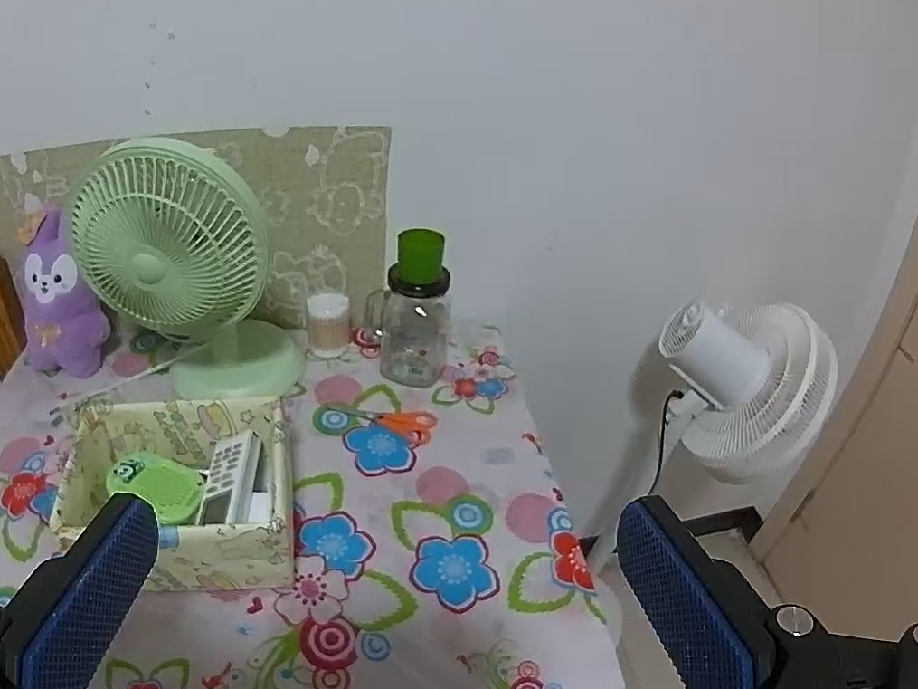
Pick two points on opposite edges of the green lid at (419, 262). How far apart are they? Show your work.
Real span ≈ 6.3 cm
Opposite edges: (419, 284), (421, 228)
Apparent span = √((421 - 419)² + (284 - 228)²) = 56 px
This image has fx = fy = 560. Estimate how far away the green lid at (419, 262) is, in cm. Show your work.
Distance = focal length · real span / apparent span = 560 · 6.3 / 56 = 63.0 cm
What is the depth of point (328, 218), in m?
0.724
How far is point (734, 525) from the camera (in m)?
1.326
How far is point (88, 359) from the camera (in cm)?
68.4
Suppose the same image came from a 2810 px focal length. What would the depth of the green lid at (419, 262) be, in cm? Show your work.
Distance = focal length · real span / apparent span = 2810 · 6.3 / 56 = 316.1 cm
